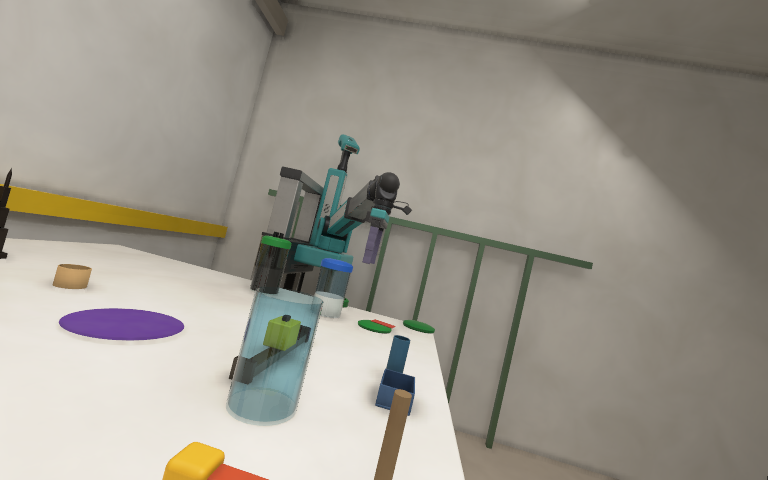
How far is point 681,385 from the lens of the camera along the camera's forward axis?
1.907 metres

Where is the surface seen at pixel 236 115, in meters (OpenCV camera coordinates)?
(-0.999, -0.843, 2.165)

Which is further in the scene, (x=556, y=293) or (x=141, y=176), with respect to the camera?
(x=556, y=293)

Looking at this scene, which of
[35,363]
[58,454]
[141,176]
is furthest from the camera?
[141,176]

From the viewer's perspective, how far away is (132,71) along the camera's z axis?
1416mm

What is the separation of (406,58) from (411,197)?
98.2 cm

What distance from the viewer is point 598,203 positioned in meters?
2.029

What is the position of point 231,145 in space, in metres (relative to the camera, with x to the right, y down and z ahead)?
(-1.043, -0.646, 2.186)

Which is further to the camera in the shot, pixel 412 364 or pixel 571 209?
pixel 571 209

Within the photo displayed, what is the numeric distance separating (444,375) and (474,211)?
1080 millimetres

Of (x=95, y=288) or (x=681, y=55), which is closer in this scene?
(x=95, y=288)

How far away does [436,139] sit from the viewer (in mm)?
2167

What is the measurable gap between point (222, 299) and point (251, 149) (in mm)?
1692

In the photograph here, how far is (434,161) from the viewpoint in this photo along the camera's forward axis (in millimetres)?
2158

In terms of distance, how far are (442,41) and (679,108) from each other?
157.0cm

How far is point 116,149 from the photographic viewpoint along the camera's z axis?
4.681 ft

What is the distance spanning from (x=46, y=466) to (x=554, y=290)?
7.294 feet

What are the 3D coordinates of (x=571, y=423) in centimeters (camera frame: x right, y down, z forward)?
(114.7, 112.3, 195.6)

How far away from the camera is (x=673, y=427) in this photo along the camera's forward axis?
6.221 feet

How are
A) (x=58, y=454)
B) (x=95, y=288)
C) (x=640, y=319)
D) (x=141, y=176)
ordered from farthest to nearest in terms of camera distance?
(x=640, y=319), (x=141, y=176), (x=95, y=288), (x=58, y=454)

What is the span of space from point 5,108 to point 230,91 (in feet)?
3.824

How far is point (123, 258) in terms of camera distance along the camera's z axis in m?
1.136

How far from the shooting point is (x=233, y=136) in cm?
218.5
